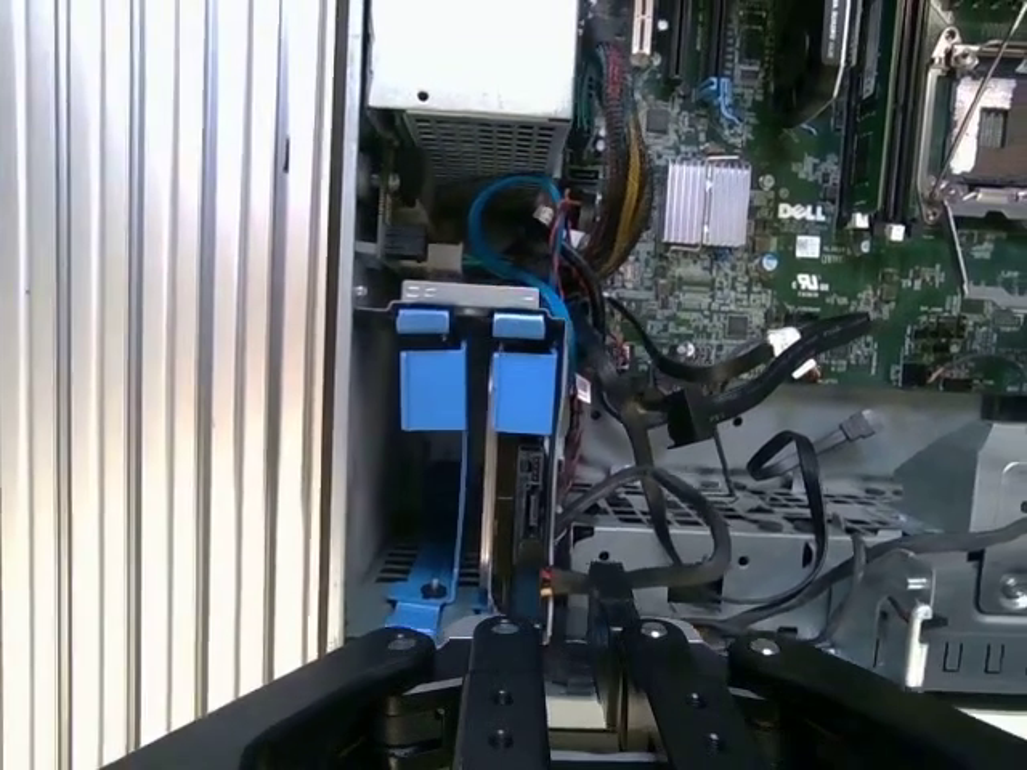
Tell me the distance between the camera and the finned silver heatsink at 711,188. Roughly is fine.
Answer:
33 centimetres
Quick one: is the finned silver heatsink at 711,188 under 2.8 centimetres wide? Return a boolean.
Answer:
False
